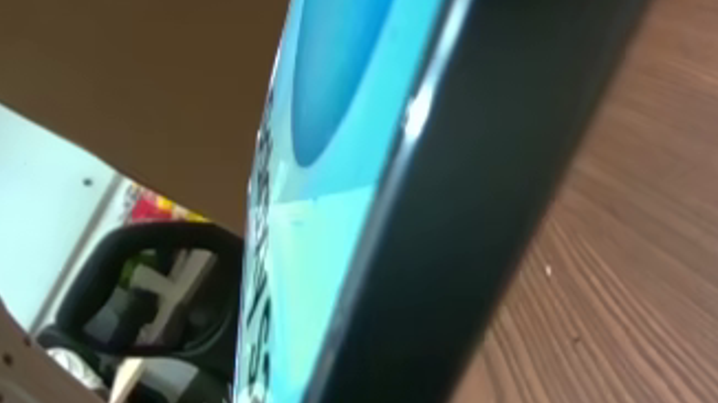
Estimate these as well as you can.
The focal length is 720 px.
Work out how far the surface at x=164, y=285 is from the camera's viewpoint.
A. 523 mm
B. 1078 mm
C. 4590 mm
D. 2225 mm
D
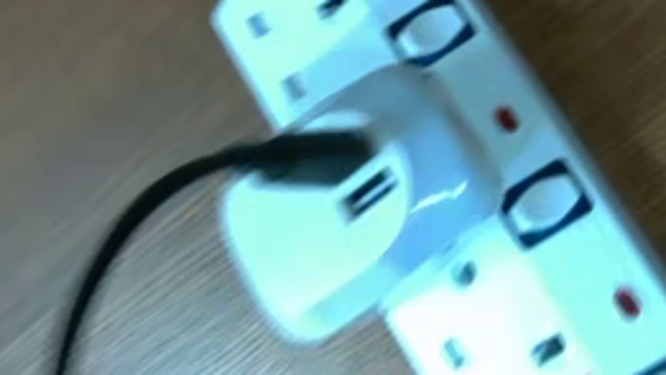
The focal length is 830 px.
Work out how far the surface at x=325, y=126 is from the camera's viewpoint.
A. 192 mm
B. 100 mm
A
